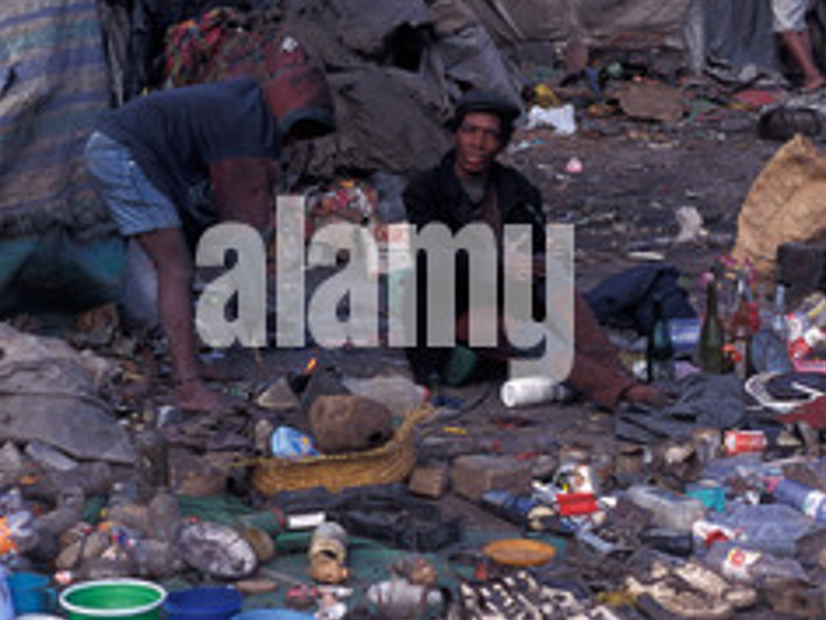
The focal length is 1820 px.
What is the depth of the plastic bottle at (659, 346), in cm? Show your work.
Edges: (659, 319), (660, 380)
Physical size across the line of sight ≈ 29.0 cm
Size in the image = sqrt((660 - 659)^2 + (380 - 319)^2) = 61 px
Distance from the camera = focal length * physical size / size in the image = 1820 * 29.0 / 61 = 865.2 cm
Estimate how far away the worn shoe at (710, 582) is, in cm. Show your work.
Edges: (678, 567), (754, 603)
Physical size across the line of sight ≈ 27.2 cm
Size in the image = sqrt((754 - 678)^2 + (603 - 567)^2) = 84 px
Distance from the camera = focal length * physical size / size in the image = 1820 * 27.2 / 84 = 589.3 cm
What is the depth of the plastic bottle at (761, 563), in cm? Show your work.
Edges: (705, 552), (806, 580)
Physical size across the line of sight ≈ 34.4 cm
Size in the image = sqrt((806 - 705)^2 + (580 - 552)^2) = 105 px
Distance from the camera = focal length * physical size / size in the image = 1820 * 34.4 / 105 = 596.3 cm
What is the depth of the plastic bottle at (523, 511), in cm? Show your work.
Edges: (485, 493), (556, 525)
Physical size across the line of sight ≈ 28.5 cm
Size in the image = sqrt((556 - 485)^2 + (525 - 493)^2) = 78 px
Distance from the camera = focal length * physical size / size in the image = 1820 * 28.5 / 78 = 665.0 cm
